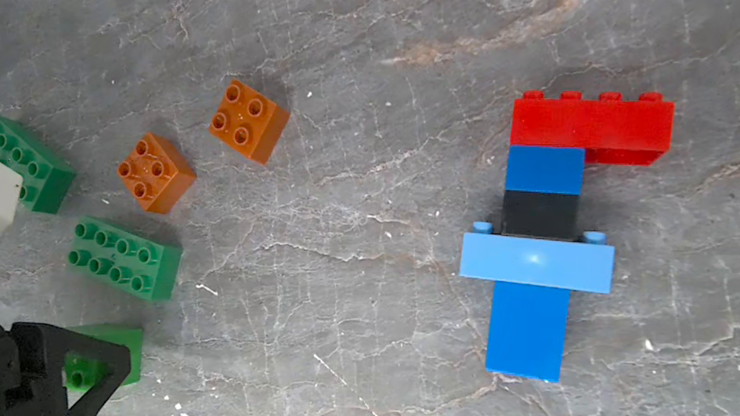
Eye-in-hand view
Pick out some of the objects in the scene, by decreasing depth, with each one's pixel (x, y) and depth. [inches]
- orange toy brick: [157, 175]; 12.0 in
- orange toy brick: [247, 121]; 11.4 in
- blue toy brick: [527, 335]; 9.2 in
- blue toy brick: [545, 170]; 9.1 in
- black toy brick: [553, 216]; 9.1 in
- blue toy brick: [579, 266]; 8.9 in
- red toy brick: [611, 129]; 8.8 in

